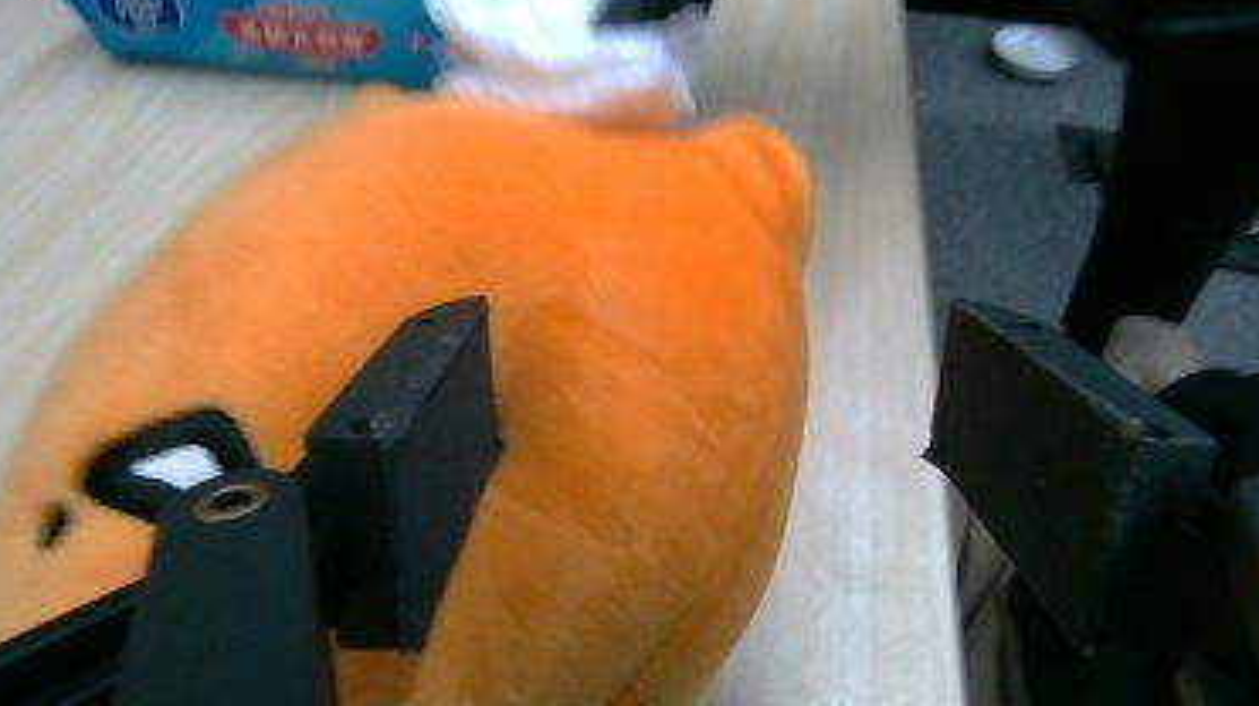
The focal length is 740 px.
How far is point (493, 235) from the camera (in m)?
0.12
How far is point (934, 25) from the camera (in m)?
1.61
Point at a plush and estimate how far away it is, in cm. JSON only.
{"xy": [622, 235], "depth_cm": 11.9}
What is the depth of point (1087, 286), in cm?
43.6
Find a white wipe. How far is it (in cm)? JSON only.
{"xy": [558, 66], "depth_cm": 12.8}
